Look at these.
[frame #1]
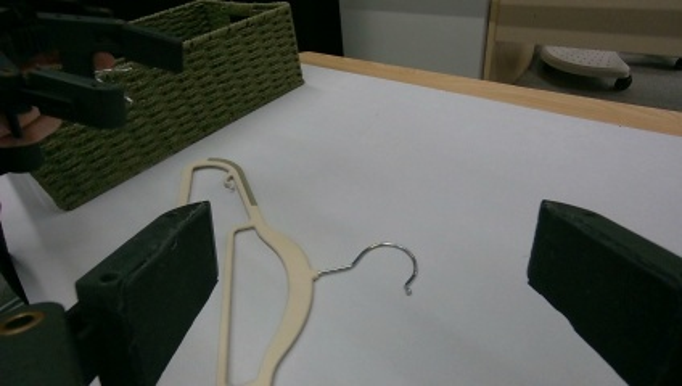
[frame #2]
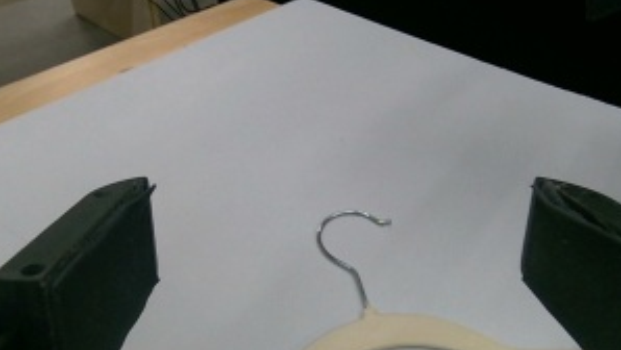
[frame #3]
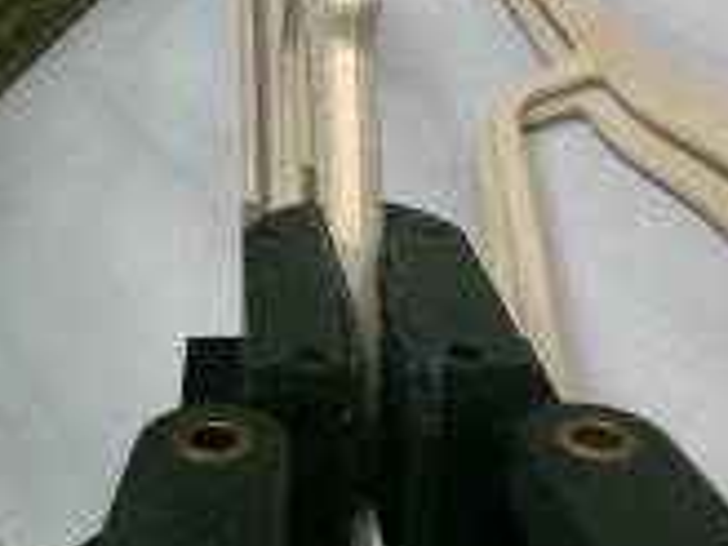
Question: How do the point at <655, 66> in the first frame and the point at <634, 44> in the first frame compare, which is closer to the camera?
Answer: Pretty sure it's the point at <634, 44> in the first frame.

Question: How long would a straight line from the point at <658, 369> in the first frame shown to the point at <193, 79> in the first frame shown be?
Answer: Roughly 47.9 cm in a straight line.

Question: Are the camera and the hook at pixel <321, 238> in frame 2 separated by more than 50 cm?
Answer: no

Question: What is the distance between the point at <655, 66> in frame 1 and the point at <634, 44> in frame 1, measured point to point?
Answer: Somewhere around 77.7 cm.

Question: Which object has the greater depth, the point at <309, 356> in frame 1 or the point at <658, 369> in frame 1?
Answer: Looks like the point at <309, 356> in frame 1.

